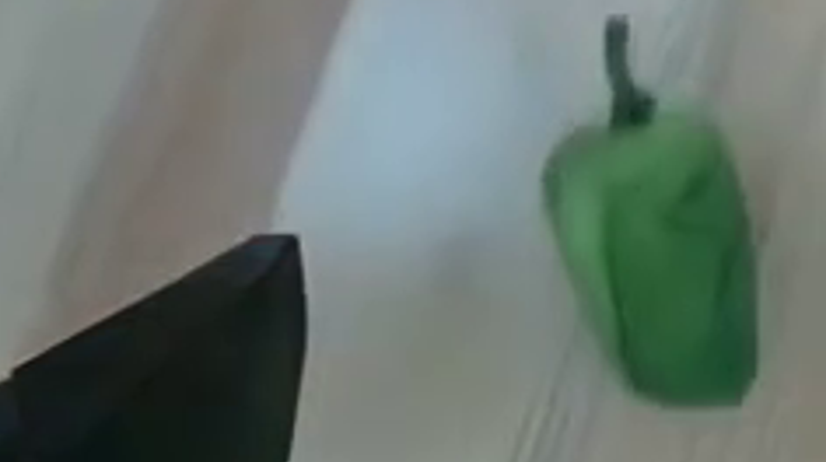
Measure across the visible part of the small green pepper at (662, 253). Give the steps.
Actual span ≈ 4.4 cm
Opposite edges: (609, 93), (713, 405)
Span in the image = √((713 − 609)² + (405 − 93)²) = 329 px
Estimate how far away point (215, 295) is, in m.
0.090
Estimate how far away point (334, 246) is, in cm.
16.0
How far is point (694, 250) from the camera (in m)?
0.139
